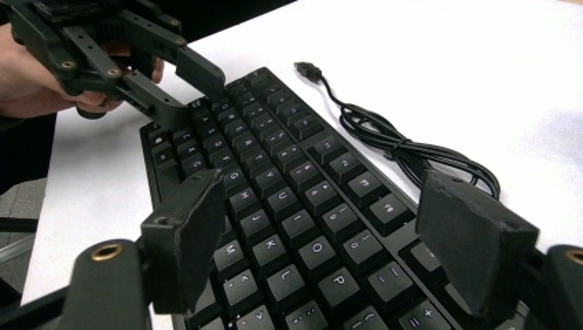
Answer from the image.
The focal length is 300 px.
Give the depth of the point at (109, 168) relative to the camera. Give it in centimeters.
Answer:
25.4 cm
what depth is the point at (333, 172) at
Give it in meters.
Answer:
0.171 m
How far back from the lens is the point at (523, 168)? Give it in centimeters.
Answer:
17.0 cm
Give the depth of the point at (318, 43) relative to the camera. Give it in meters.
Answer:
0.332 m
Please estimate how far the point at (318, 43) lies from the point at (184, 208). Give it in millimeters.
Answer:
305 mm
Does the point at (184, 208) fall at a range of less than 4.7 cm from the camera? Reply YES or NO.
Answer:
NO
